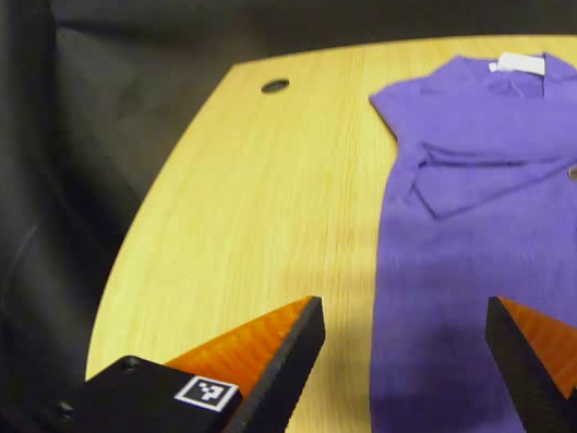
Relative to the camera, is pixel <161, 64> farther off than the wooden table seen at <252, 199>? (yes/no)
yes
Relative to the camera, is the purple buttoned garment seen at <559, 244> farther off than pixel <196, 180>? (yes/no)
no
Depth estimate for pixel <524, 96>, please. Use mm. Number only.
408
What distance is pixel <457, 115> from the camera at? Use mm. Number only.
427
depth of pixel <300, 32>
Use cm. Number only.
63.8
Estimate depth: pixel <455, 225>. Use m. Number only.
0.319
